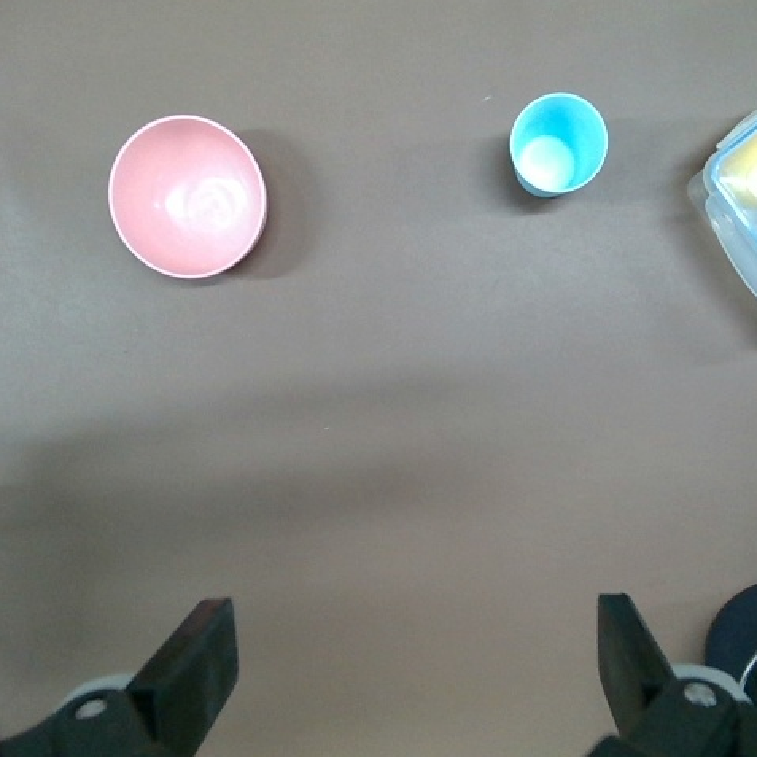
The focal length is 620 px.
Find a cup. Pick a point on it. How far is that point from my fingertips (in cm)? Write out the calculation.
Where the fingertips would meet: at (419, 603), depth ≈ 16.4 cm
Cup: at (560, 134), depth ≈ 54.9 cm
Forward = object depth - fingertip depth = 54.9 - 16.4 = 38.5 cm
Right of the fingertips ≈ 10.0 cm
Down from the fingertips ≈ -27.9 cm
Straight-line distance = √(forward² + right² + down²) = √(38.5² + 10.0² + (-27.9)²) = 48.6 cm
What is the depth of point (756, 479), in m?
0.594
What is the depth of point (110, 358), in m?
0.589
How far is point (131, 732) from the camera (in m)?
0.095
